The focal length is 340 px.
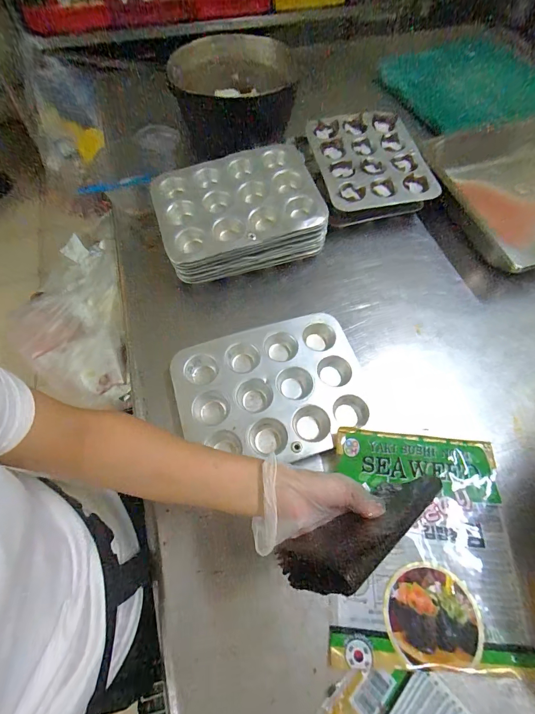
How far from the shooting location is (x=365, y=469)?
1.339 feet

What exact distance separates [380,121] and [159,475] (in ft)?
2.360

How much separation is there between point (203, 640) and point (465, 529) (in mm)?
304

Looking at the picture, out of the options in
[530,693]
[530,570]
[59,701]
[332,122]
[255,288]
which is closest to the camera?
[59,701]

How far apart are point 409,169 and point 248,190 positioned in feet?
0.957

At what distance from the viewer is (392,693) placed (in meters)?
0.321

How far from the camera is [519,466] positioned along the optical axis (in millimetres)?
420

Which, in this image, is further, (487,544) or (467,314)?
(467,314)

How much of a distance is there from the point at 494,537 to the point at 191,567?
338 millimetres

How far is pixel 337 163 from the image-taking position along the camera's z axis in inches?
23.72

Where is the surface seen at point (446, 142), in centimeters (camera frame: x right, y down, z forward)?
(33.9, -40.5, 64.7)

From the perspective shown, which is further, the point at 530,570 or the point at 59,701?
the point at 530,570

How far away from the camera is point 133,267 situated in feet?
3.538

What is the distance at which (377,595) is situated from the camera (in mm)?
358

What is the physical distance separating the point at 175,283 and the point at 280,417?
82.9 centimetres

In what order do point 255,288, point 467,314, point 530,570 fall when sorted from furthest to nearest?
point 255,288, point 467,314, point 530,570

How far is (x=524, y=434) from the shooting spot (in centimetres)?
43.9

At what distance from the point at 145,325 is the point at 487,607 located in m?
1.122

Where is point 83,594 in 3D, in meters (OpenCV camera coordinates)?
(-0.153, 0.197, 0.284)

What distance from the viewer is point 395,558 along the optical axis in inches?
14.74

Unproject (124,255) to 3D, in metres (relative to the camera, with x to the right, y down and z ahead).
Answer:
(-0.444, -0.316, 1.061)

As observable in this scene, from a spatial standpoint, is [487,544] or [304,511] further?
[487,544]

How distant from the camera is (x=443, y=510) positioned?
394mm
